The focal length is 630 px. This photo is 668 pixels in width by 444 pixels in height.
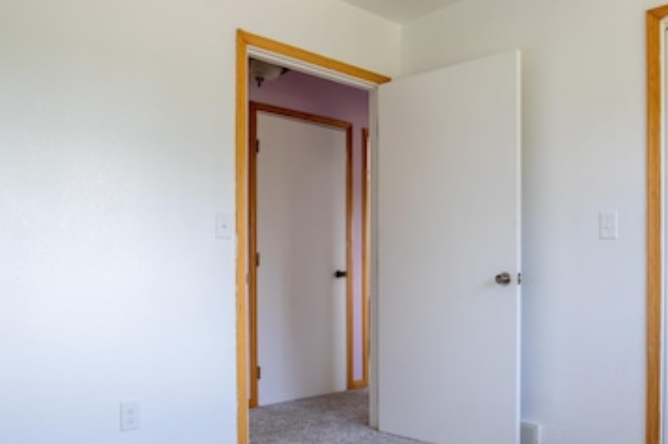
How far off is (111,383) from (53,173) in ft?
2.72

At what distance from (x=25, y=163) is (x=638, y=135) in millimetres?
2391

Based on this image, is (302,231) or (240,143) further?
(302,231)

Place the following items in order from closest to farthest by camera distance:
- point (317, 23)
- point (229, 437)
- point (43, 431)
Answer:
point (43, 431) < point (229, 437) < point (317, 23)

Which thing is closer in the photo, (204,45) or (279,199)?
(204,45)

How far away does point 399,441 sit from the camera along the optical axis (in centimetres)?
318

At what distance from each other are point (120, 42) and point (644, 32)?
7.03ft

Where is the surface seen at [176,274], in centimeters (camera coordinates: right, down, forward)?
(-66, 23, 273)

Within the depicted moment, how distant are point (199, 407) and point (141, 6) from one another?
1.69 meters

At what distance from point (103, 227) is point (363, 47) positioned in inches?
68.6

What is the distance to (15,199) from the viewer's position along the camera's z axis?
2368 mm

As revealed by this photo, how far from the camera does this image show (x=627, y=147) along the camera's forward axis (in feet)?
8.49

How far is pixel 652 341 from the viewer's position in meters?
2.44

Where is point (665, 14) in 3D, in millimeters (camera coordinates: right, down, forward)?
(1355, -846, 2511)

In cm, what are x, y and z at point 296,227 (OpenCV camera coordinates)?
(-25, 5, 447)

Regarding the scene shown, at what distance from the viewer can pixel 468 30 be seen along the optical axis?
10.9 ft

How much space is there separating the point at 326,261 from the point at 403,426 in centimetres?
162

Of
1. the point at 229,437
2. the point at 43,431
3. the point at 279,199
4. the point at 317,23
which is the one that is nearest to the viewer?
the point at 43,431

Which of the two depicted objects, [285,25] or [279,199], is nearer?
[285,25]

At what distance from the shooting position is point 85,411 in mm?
2448

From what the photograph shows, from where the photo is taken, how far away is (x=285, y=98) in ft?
14.6

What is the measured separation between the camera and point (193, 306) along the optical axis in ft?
9.08

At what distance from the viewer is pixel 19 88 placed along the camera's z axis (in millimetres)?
2415
